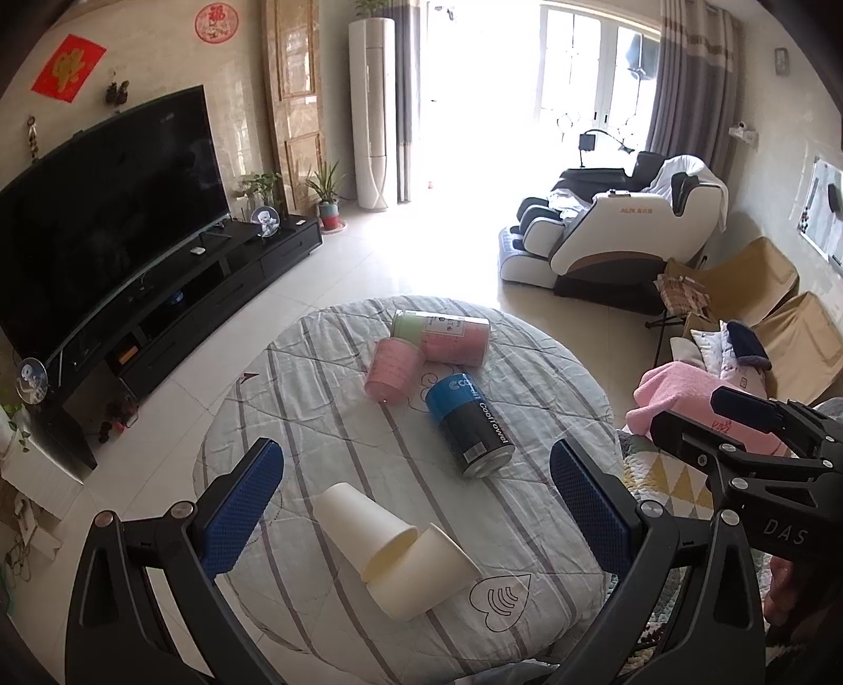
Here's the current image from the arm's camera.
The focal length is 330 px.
How much jaw opening does the pink cup at [396, 362] require, in inches? Return JSON.
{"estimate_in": 2.4}
The dark TV stand or the grey-striped quilted cloth: which one is nearer the camera? Return JSON.
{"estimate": "grey-striped quilted cloth"}
Give me the range from the camera to the pink cup at [396, 362]. (in inches) Return JSON.
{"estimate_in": 15.8}
